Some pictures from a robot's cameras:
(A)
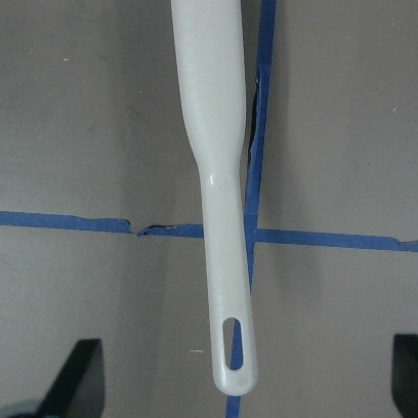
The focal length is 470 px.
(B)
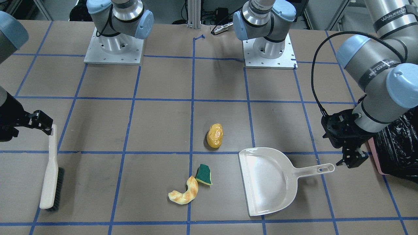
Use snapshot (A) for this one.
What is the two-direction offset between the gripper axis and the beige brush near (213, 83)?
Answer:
Left by 1.1 centimeters; up by 10.0 centimeters.
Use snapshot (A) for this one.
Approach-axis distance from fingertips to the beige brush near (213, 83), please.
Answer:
11.8 centimeters.
